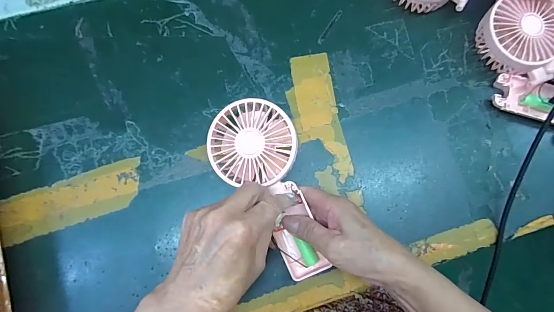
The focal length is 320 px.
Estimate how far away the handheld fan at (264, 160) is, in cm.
31.8
